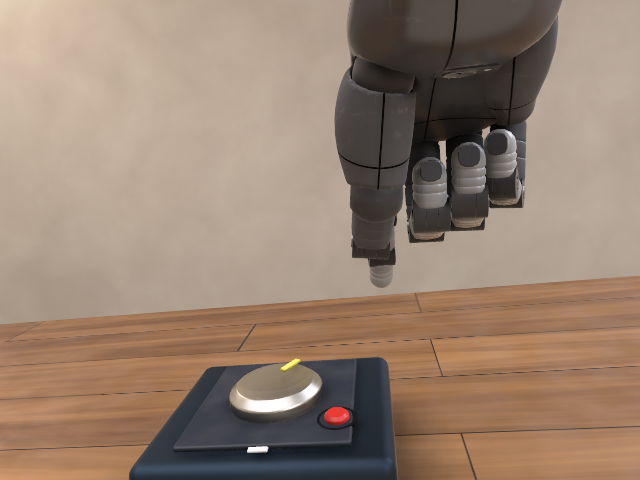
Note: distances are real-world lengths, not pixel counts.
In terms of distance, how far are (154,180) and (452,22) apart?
1.931m

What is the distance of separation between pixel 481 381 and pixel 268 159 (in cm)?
153.4

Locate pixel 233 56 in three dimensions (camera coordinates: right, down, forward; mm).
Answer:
(-339, -718, 1777)

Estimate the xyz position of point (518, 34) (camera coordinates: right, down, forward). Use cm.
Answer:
(5.8, -6.0, 13.2)

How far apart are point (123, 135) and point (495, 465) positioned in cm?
192.4

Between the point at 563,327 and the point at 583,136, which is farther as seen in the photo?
the point at 583,136

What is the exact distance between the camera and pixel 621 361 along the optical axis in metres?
0.423

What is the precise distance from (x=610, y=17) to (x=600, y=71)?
0.183 metres

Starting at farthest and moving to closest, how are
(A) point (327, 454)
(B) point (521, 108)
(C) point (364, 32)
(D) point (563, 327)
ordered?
1. (D) point (563, 327)
2. (A) point (327, 454)
3. (B) point (521, 108)
4. (C) point (364, 32)

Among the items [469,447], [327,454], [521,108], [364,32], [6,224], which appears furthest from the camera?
[6,224]

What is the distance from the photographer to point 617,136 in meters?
1.681

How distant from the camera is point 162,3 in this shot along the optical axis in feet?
5.804

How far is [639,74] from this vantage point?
163.5cm

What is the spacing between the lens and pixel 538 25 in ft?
0.437

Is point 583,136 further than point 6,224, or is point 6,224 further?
point 6,224

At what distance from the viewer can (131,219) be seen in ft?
6.391

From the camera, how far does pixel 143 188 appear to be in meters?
1.916

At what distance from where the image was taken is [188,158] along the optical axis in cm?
187.2

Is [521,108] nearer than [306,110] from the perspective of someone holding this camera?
Yes

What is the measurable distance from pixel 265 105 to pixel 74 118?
814 mm

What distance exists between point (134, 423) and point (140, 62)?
5.737 feet

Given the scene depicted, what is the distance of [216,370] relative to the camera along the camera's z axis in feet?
1.268

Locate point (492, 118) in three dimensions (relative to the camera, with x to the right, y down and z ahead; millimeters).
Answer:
(73, -51, 191)
